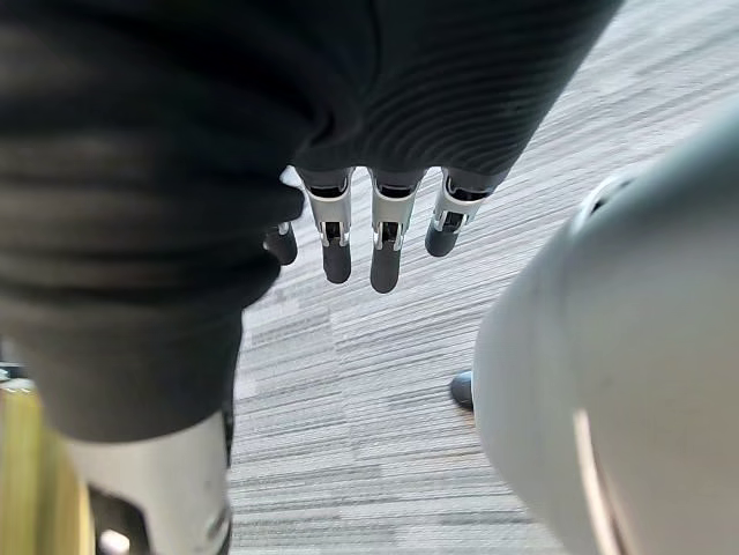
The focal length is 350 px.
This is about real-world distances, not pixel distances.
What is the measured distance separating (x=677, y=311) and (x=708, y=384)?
20 millimetres

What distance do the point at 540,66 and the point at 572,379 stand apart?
0.391 feet

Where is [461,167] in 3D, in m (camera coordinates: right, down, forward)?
(0.024, -0.031, 0.084)

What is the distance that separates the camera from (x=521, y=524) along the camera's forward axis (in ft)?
1.620

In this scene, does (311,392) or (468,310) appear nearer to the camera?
(468,310)

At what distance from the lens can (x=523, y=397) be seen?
0.162 meters

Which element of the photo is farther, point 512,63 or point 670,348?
point 670,348

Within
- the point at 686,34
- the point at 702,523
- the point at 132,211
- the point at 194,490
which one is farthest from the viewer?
the point at 686,34

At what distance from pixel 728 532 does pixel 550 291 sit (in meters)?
0.088

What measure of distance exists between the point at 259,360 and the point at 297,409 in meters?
0.144

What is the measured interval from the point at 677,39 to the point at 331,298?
0.679 meters

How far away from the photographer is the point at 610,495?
12.3 centimetres

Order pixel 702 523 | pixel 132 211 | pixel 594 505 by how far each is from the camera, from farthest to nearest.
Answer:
1. pixel 594 505
2. pixel 702 523
3. pixel 132 211

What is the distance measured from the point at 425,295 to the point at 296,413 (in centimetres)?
35.1

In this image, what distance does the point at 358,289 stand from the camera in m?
0.677

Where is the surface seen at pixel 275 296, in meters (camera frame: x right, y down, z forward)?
(-0.187, 0.005, 0.773)

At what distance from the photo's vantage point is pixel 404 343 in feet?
2.017

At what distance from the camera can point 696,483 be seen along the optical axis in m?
0.099

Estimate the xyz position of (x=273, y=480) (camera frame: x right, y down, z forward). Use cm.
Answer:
(-17.4, 37.2, 70.4)

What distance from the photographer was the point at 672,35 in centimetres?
49.9

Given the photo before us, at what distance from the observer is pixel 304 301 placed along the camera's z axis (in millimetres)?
733

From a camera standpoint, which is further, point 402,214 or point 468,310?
point 468,310

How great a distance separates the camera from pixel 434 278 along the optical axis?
1.994 ft
